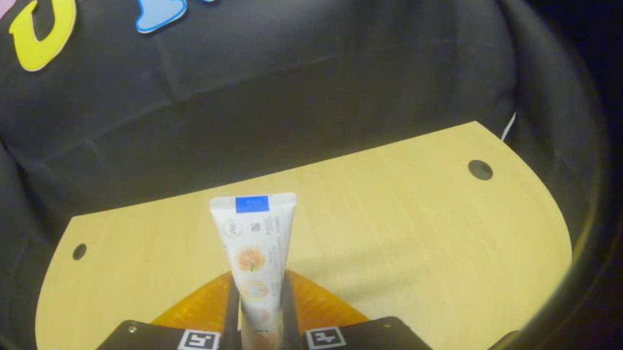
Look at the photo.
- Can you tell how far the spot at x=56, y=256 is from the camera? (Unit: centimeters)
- Roughly 23.2 cm
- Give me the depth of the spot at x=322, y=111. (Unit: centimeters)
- Roughly 42.2 cm
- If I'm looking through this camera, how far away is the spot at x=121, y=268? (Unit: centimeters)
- Roughly 24.0 cm
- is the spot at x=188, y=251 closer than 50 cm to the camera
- Yes
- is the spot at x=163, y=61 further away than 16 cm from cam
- Yes
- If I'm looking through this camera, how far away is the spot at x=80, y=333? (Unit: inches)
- Roughly 4.9 in
